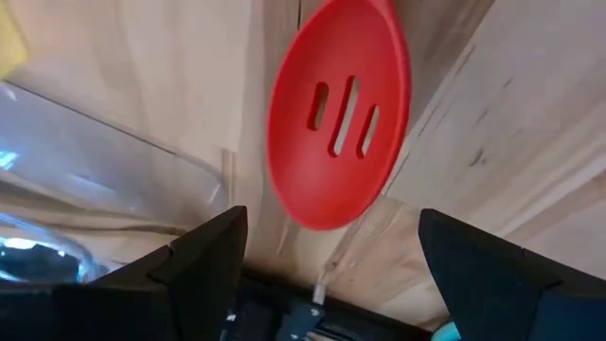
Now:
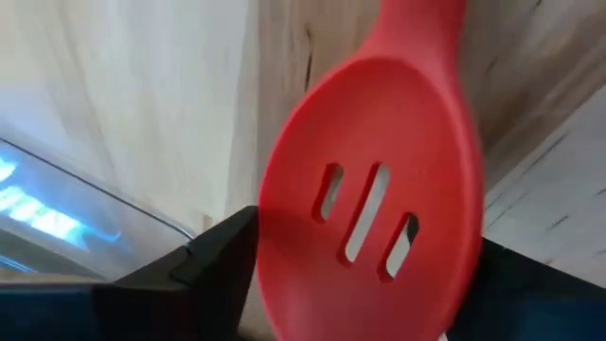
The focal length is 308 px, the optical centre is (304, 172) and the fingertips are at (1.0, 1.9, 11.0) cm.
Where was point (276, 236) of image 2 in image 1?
[283, 143]
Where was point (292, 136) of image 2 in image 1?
[292, 62]
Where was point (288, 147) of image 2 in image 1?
[290, 70]
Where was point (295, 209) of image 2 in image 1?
[296, 121]
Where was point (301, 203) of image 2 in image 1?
[300, 115]
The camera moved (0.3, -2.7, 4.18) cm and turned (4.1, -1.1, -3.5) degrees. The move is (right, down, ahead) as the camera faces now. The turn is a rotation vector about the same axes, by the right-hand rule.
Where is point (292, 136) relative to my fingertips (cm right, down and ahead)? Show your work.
Match in image 1: (292, 62)
Lens distortion: small
Without the rotation = (292, 62) rotated by (-4.1, 1.1, 3.5) degrees = (304, 86)
Disparity in y = 86 - 136 = -50 px
Pixels from centre = 86 - 172 = -86 px
Depth = (focal length × move down - pixels from centre × move ahead) / disparity = (308 × (-2.7) - (-86) × 4.18) / (-50) = (-831.6 - (-359.48)) / (-50) = -472.12 / (-50) = 9.4 cm
Right of the camera = (x - centre x) × depth / focal length = (292 - 304) × 9.4 / 308 = -0.4 cm
Down from the camera = (y - centre y) × depth / focal length = (136 - 172) × 9.4 / 308 = -1.1 cm
From the fingertips = (right, down, depth) - fingertips = (-0.4, -1.1, 9.4) - (1.0, 1.9, 11.0) = (-1.4, -3.0, -1.6) cm
Between the fingers? no
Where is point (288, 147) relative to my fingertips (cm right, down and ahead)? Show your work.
Match in image 1: (290, 70)
Lens distortion: small
Without the rotation = (290, 70) rotated by (-4.1, 1.1, 3.5) degrees = (302, 93)
Disparity in y = 93 - 147 = -54 px
Pixels from centre = 93 - 172 = -79 px
Depth = (focal length × move down - pixels from centre × move ahead) / disparity = (308 × (-2.7) - (-79) × 4.18) / (-54) = (-831.6 - (-330.22)) / (-54) = -501.38 / (-54) = 9.3 cm
Right of the camera = (x - centre x) × depth / focal length = (288 - 304) × 9.3 / 308 = -0.5 cm
Down from the camera = (y - centre y) × depth / focal length = (147 - 172) × 9.3 / 308 = -0.8 cm
From the fingertips = (right, down, depth) - fingertips = (-0.5, -0.8, 9.3) - (1.0, 1.9, 11.0) = (-1.5, -2.7, -1.7) cm
Between the fingers? no
